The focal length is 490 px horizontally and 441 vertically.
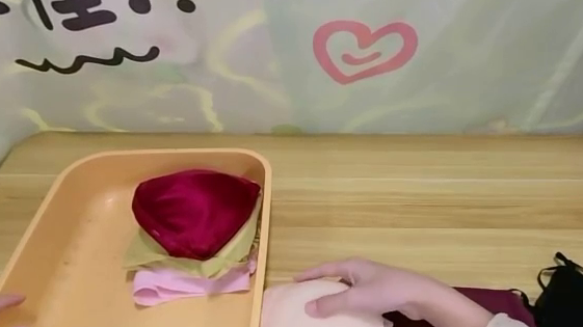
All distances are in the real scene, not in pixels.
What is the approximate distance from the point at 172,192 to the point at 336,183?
217 millimetres

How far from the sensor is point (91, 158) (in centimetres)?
62.4

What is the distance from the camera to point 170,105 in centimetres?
69.4

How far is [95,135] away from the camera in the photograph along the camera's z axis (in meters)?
0.783

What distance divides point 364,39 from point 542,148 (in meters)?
0.331

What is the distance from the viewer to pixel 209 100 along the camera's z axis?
676mm

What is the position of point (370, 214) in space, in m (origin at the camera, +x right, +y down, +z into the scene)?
(0.100, 0.071, 0.601)

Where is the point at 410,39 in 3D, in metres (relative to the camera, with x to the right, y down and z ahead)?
(0.138, -0.159, 0.552)

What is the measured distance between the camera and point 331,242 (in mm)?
575

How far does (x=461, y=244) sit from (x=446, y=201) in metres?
0.073

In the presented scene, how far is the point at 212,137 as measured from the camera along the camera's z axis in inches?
29.25

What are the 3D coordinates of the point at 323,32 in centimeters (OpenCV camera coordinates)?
(3.7, -16.3, 54.9)

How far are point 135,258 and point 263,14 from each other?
32.5 centimetres

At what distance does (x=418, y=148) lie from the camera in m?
0.691

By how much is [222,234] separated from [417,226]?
23.2cm

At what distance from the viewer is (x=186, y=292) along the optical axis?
53.0cm

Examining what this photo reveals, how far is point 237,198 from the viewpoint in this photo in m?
0.555
